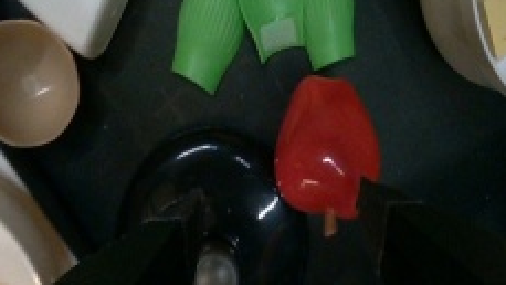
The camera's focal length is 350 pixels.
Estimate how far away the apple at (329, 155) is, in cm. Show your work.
Actual size ~ 4.8 cm
Edge pixels: (275, 155), (378, 155)
Size in the image = 378 - 275 = 103 px
Depth = focal length * actual size / size in the image = 350 * 4.8 / 103 = 16.3 cm
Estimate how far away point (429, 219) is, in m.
0.104
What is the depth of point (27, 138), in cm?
15.7
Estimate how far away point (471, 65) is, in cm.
16.7
